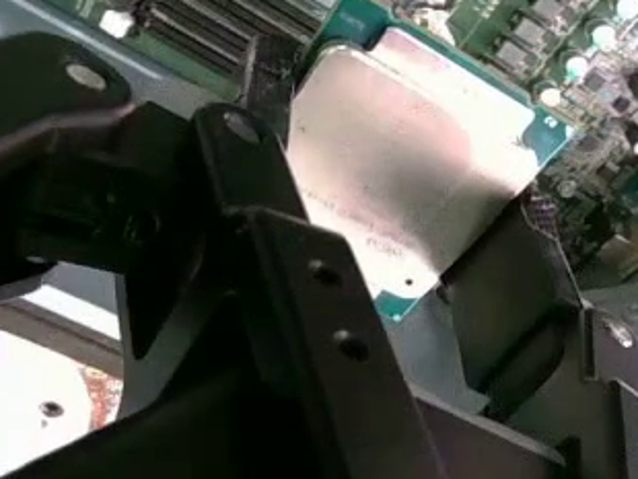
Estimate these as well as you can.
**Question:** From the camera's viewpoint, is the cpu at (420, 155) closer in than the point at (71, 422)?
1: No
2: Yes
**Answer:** 2

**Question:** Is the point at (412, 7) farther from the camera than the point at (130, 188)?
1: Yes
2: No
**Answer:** 1

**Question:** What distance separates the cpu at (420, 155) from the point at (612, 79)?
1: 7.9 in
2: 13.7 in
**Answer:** 1

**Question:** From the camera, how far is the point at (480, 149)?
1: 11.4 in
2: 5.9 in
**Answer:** 2

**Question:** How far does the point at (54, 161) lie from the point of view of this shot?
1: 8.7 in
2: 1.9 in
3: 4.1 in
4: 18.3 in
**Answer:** 3

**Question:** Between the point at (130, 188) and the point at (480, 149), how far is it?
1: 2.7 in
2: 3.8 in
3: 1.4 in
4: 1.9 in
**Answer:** 1

